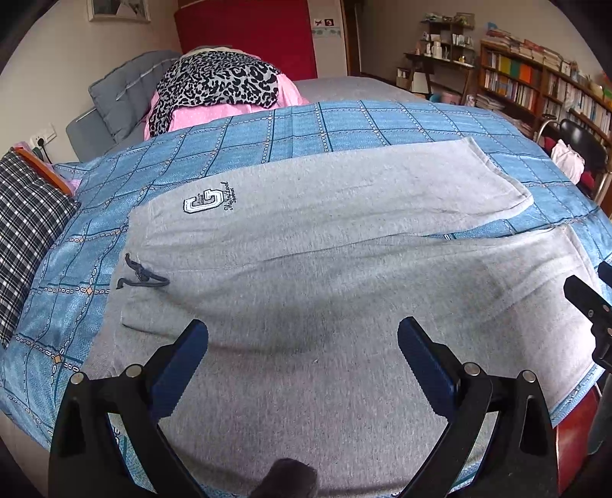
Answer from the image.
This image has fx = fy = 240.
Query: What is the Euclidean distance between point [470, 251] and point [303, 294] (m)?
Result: 0.205 metres
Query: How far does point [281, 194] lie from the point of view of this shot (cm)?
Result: 35.1 centimetres
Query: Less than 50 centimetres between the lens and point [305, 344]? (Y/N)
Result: Y
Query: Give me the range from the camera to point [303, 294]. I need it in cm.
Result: 22.6 centimetres
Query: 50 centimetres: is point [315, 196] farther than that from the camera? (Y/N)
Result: N
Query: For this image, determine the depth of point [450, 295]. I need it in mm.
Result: 195 millimetres
